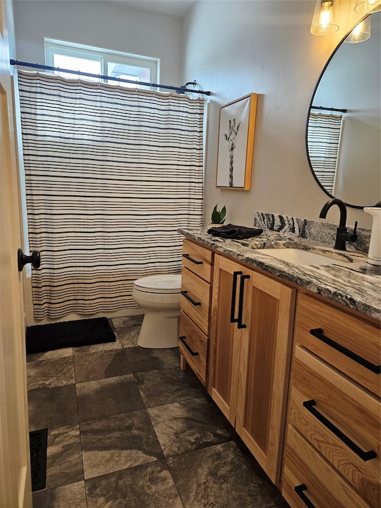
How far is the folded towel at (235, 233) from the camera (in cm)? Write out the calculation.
Edges: (208, 229), (260, 234)
Real span ≈ 28.1 cm
Span in pixels = √((260 - 208)² + (234 - 229)²) = 52 px
Focal length ≈ 340 px
Distance from the camera = focal length · real span / span in pixels = 340 · 28.1 / 52 = 183.7 cm
